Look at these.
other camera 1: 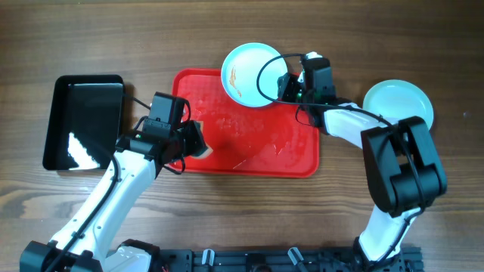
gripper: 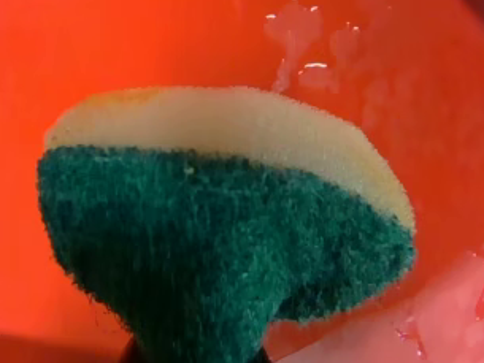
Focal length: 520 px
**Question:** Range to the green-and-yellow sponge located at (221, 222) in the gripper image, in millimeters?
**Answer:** 69 millimeters

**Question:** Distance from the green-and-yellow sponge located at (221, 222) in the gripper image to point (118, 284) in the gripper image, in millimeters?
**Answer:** 17 millimeters

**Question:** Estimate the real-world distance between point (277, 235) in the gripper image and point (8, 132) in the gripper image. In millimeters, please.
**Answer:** 115 millimeters

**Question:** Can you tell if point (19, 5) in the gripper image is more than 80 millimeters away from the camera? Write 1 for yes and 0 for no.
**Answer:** 1

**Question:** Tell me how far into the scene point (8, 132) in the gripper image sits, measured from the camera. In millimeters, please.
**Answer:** 155 millimeters

